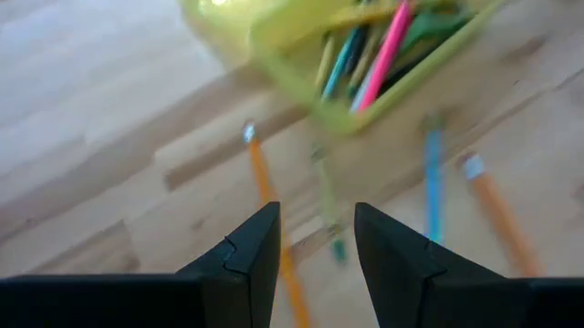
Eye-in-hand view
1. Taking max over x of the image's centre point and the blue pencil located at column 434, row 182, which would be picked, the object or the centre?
the object
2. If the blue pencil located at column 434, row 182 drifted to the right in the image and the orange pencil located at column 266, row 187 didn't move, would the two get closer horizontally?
no
